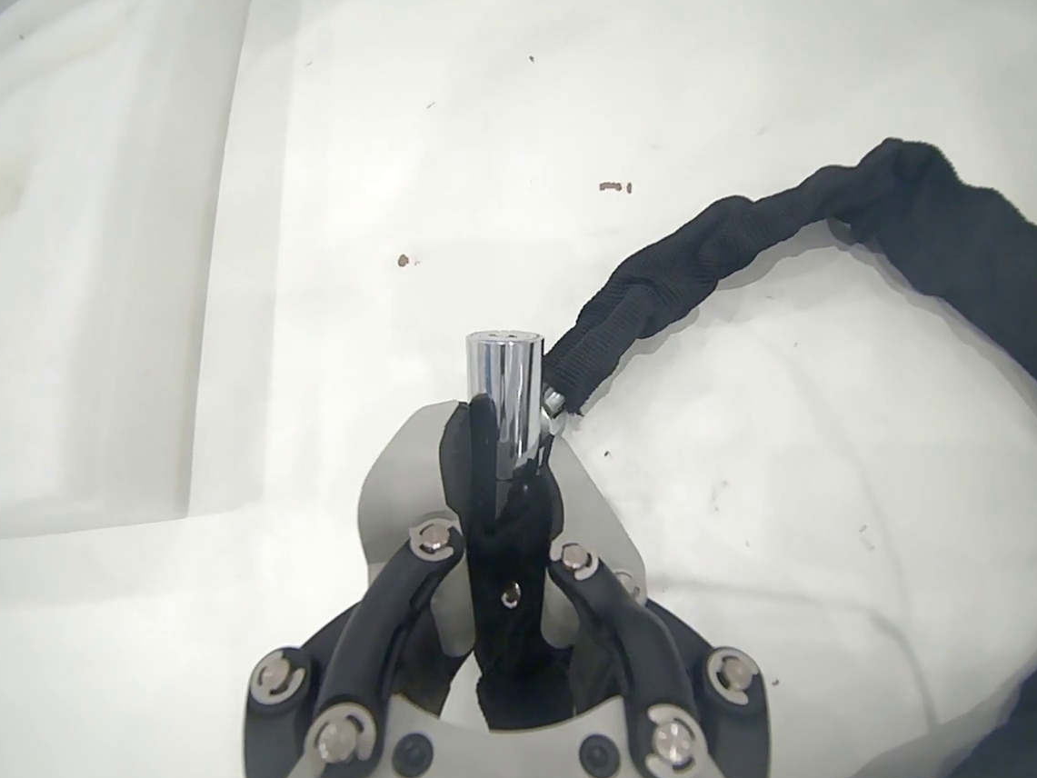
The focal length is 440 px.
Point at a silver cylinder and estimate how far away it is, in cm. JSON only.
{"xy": [504, 363], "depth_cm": 11.1}
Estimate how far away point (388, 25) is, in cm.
19.6
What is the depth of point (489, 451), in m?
0.112
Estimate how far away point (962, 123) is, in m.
0.138
